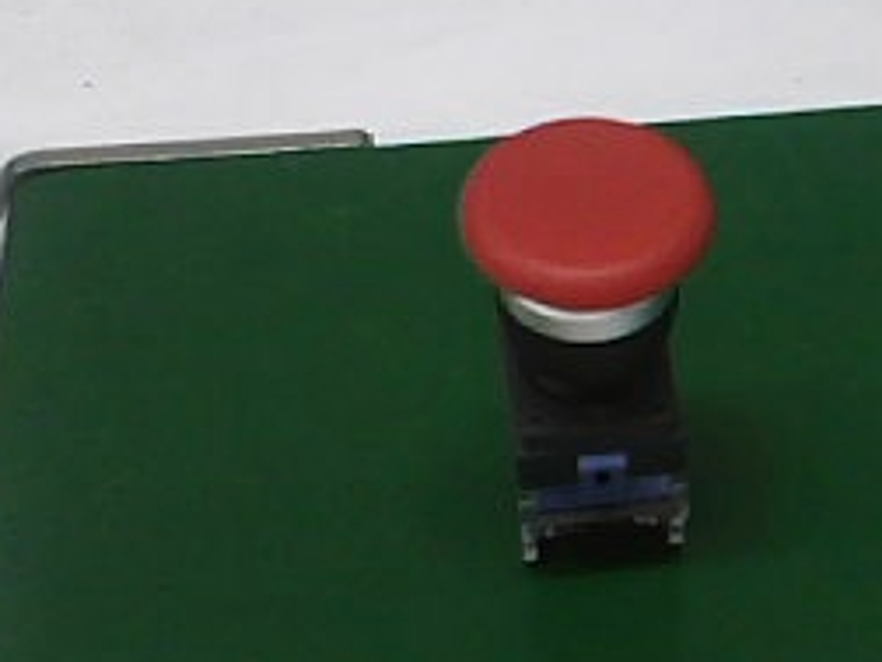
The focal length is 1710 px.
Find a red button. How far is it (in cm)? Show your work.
Position in the image: (589, 211)
Opposite edges: (463, 215), (712, 215)
Span in pixels = 712 - 463 = 249 px
Actual span: about 3.7 cm
Distance from the camera = focal length * actual span / span in pixels = 1710 * 3.7 / 249 = 25.4 cm
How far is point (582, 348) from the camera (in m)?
0.266
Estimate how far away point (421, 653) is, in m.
0.302
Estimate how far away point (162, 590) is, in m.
0.309
